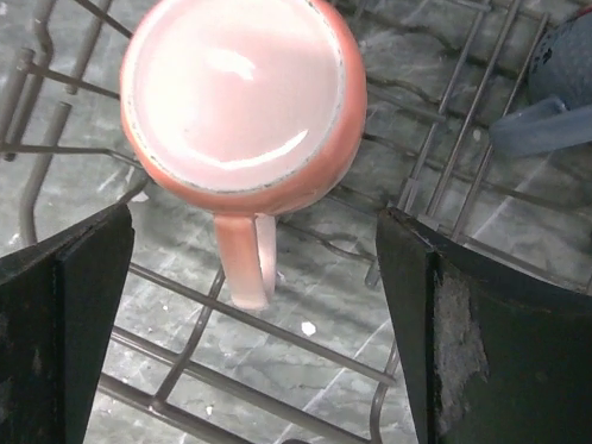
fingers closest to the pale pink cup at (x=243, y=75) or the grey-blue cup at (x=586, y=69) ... pale pink cup
